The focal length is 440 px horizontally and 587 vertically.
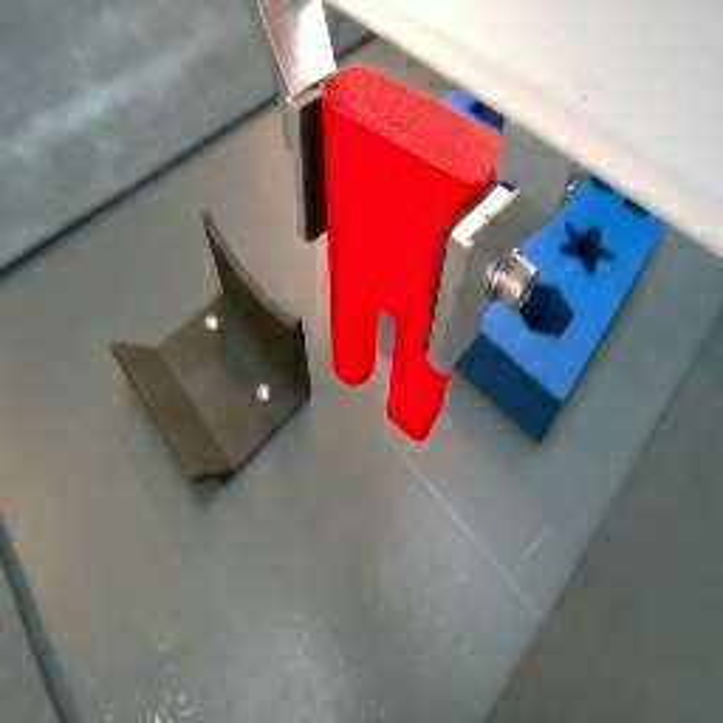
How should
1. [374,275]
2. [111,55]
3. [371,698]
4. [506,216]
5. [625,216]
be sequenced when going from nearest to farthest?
1. [506,216]
2. [374,275]
3. [371,698]
4. [625,216]
5. [111,55]

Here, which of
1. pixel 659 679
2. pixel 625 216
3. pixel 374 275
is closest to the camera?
pixel 374 275

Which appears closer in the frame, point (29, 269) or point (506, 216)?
point (506, 216)

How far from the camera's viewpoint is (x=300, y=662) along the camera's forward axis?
282mm

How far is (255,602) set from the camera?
11.74 inches

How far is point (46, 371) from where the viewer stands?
382 mm

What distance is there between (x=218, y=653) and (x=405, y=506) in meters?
0.15

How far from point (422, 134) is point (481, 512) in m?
0.25

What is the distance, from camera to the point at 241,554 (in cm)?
31.3

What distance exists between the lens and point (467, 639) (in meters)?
0.29

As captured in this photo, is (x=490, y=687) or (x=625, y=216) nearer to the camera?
(x=490, y=687)

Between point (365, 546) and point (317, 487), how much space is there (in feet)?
0.16

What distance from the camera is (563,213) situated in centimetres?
38.6

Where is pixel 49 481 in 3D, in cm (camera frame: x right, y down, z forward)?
(-23.5, 6.8, 33.9)

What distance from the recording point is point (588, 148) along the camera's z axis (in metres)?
0.07

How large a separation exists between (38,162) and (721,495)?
0.61m

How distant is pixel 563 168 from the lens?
0.289 ft

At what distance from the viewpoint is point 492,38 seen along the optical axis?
0.08m

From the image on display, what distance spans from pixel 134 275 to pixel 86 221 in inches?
3.58

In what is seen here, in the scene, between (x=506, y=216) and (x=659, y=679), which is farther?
(x=659, y=679)

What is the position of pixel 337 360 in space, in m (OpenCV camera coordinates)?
(-0.007, -0.001, 0.187)

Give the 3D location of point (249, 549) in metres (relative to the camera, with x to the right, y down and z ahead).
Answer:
(-0.073, 0.099, 0.314)

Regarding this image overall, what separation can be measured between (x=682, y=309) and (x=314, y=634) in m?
0.39
